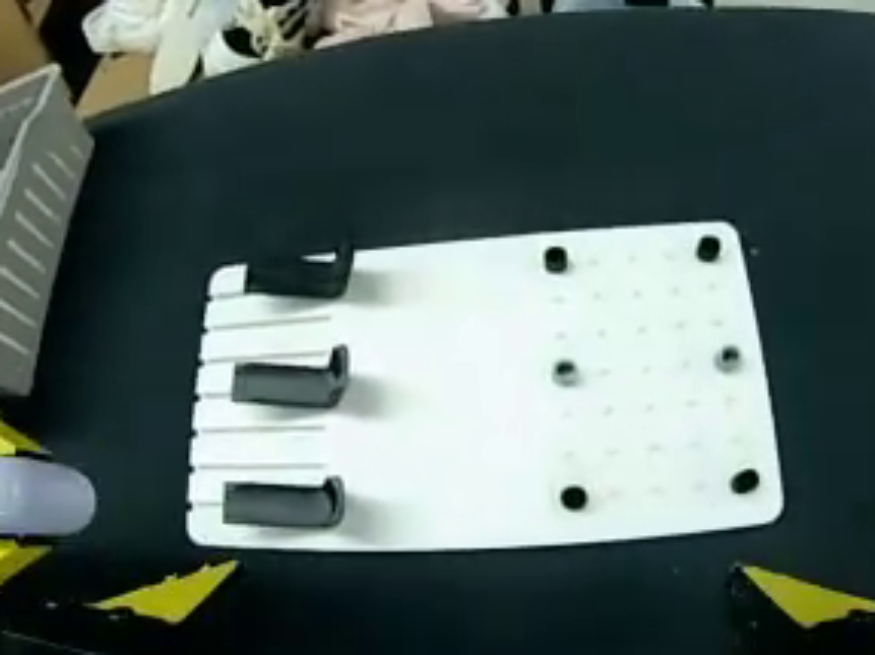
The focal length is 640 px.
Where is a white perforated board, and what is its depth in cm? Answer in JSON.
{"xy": [455, 440], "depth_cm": 30.5}
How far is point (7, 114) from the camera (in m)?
0.39
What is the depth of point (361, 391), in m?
0.32
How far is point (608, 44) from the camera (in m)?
0.40
